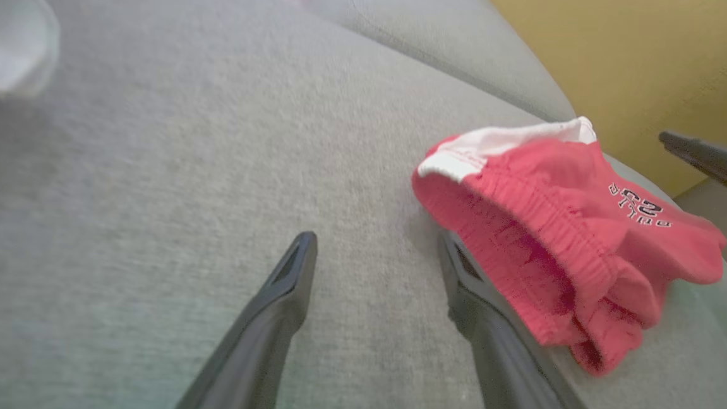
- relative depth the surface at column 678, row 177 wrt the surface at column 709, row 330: 415 mm
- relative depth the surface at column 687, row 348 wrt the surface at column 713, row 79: -285 mm
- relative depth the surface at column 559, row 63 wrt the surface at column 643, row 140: 130 mm
